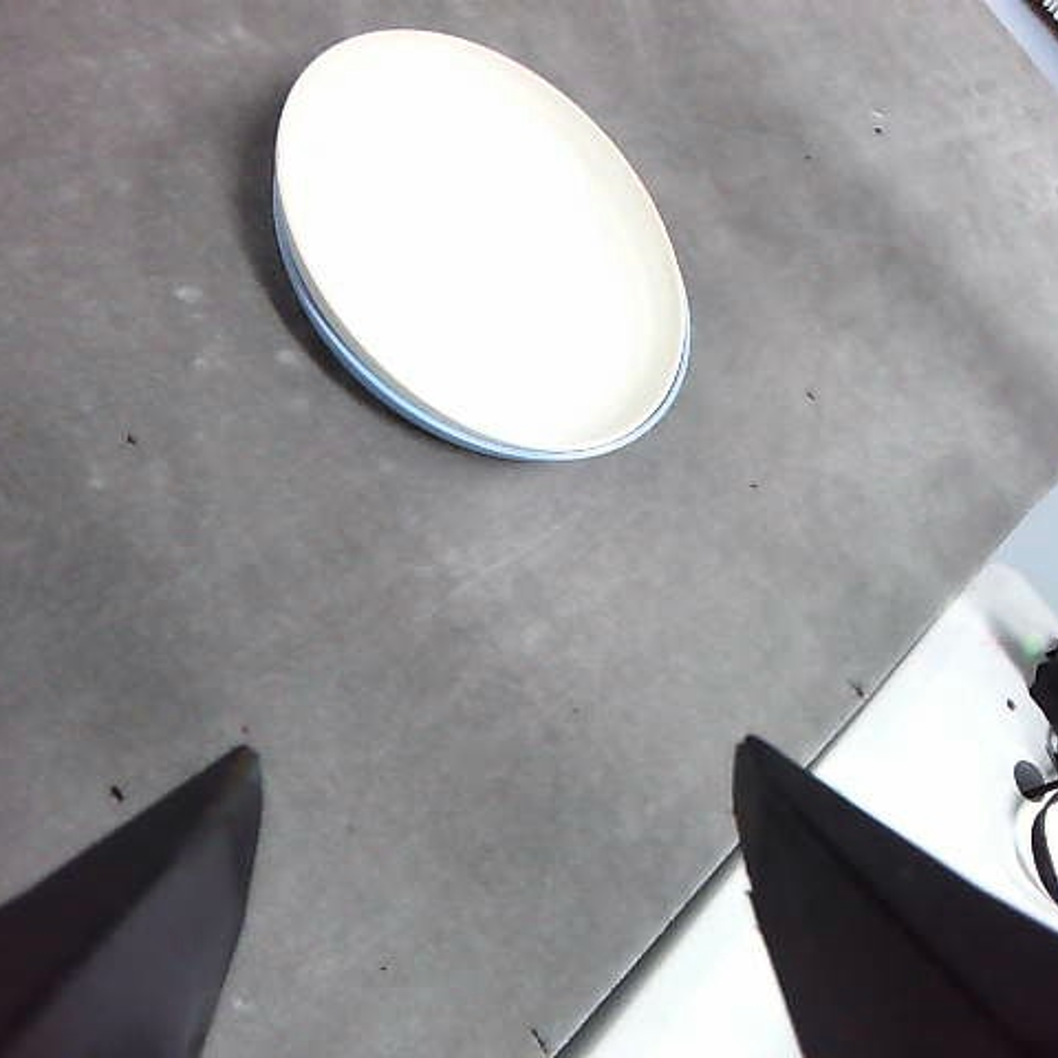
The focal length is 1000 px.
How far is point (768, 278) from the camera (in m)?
0.559
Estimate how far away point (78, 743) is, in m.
0.305
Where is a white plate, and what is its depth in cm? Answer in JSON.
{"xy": [477, 247], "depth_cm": 46.3}
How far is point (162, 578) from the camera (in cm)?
33.6
